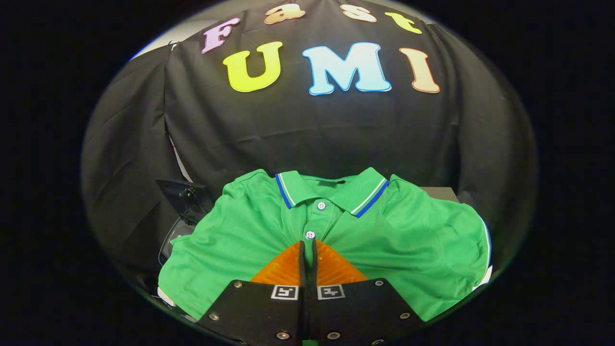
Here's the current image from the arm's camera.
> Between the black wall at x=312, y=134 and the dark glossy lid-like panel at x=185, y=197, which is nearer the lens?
the dark glossy lid-like panel
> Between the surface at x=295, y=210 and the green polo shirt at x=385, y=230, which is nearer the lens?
the green polo shirt at x=385, y=230
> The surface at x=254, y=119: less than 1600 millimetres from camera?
yes
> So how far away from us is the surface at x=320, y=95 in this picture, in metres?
That's 0.587 metres.
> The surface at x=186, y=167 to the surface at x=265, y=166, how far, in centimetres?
Approximately 54.0 centimetres.
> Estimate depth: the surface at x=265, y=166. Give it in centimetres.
81.1 centimetres.
